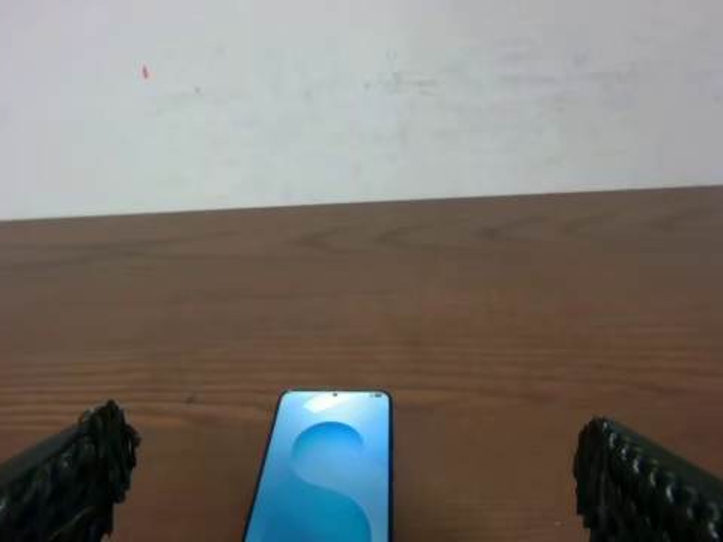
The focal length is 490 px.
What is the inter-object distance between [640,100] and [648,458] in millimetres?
627

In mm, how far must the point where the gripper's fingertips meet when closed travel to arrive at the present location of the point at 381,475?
191

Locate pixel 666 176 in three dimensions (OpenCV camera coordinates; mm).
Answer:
(394, -122, 635)

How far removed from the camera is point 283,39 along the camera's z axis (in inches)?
20.50

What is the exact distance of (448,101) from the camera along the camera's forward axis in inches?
22.29

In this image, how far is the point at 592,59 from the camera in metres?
0.556

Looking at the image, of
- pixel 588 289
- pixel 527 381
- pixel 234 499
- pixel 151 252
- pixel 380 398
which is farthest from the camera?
pixel 151 252

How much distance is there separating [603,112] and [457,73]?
0.616 feet

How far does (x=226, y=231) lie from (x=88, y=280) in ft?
0.502

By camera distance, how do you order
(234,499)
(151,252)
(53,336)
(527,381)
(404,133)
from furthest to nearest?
(404,133), (151,252), (53,336), (527,381), (234,499)

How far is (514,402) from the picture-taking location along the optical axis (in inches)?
12.69

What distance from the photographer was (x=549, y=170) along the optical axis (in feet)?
2.028

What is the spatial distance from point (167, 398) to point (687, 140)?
2.159ft

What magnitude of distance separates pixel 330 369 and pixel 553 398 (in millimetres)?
153

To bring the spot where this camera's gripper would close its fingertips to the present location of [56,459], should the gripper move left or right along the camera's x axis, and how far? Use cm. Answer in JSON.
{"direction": "left", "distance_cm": 4.6}

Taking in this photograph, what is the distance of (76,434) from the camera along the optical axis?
8.3 centimetres

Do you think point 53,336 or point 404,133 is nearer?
point 53,336

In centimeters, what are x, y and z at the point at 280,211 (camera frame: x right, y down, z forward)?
(-9.9, -7.3, 60.0)

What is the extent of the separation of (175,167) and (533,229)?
42.0 cm

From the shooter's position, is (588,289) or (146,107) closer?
(588,289)

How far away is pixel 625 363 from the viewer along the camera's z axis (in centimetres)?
35.1

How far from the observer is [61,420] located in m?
0.317

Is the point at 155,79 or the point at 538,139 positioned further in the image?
the point at 538,139

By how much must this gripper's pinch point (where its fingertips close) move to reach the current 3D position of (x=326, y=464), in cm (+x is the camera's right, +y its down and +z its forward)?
(-1.7, 7.5, 18.0)

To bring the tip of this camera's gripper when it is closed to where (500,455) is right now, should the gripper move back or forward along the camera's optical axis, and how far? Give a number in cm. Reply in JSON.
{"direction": "forward", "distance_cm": 19.3}

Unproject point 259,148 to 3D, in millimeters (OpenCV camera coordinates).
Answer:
(-120, -145, 576)

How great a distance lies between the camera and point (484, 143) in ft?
1.949
